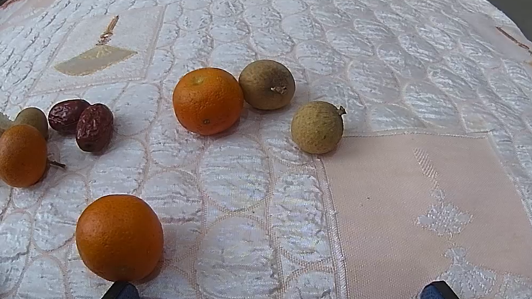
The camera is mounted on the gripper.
From the camera's view, to catch the round brown fruit @ (316, 125) before it topples sideways into the orange @ (209, 96), put the support on its right or left side?
Answer:
left
Filling the blank in 'the orange @ (209, 96) is to the ___ of the round brown fruit @ (316, 125)', which word makes it true, right or left?
Answer:
left
